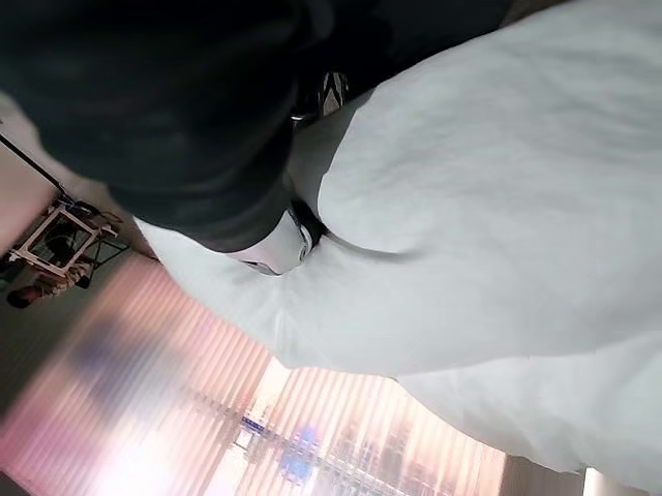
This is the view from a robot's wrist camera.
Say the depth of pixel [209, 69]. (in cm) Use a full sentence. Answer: In this image, the depth of pixel [209, 69] is roughly 11cm.
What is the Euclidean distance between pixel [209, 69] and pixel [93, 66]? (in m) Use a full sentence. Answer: The real-world distance between pixel [209, 69] and pixel [93, 66] is approximately 0.03m.
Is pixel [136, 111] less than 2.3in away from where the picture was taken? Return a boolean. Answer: false
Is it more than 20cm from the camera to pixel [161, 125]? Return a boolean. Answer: false
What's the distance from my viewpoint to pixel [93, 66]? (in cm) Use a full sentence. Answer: The estimated depth of pixel [93, 66] from the camera is 9cm.
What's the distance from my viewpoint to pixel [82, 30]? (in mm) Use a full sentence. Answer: Pixel [82, 30] lies at roughly 88mm from the camera.
